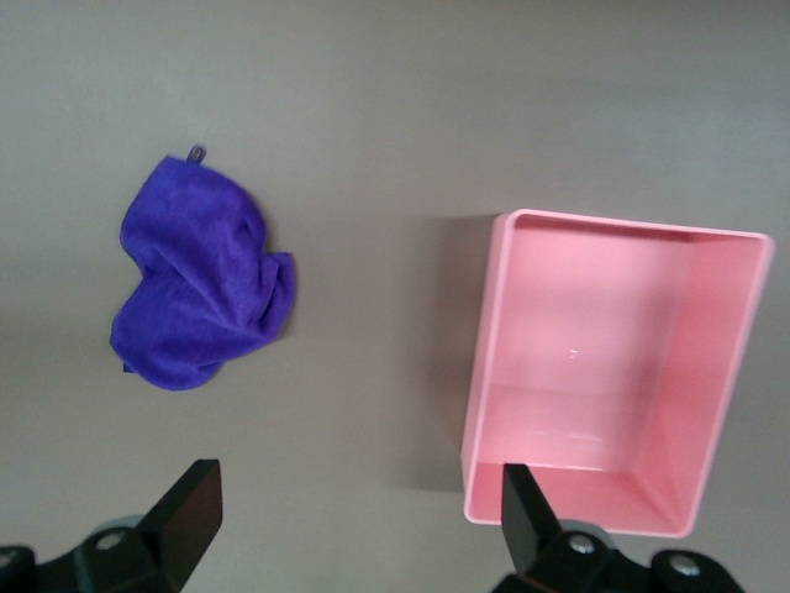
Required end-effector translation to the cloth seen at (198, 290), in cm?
19.7 cm left, then 2.8 cm up, then 34.7 cm forward

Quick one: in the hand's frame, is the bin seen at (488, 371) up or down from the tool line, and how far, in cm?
4.5 cm down

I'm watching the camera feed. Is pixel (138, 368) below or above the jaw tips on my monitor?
above

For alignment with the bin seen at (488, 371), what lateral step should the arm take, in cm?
10.0 cm right

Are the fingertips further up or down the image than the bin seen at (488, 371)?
down

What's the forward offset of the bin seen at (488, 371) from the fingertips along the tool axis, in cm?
29.3 cm

